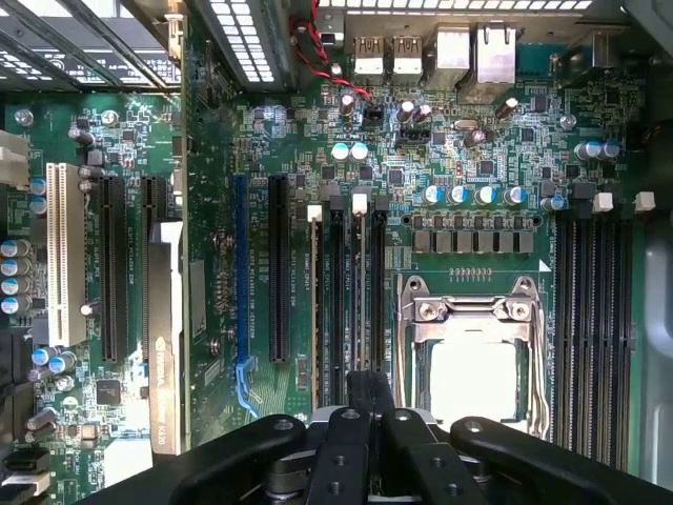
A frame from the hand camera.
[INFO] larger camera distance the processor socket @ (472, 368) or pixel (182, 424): processor socket @ (472, 368)
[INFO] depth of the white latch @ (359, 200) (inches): 7
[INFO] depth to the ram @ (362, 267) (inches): 8
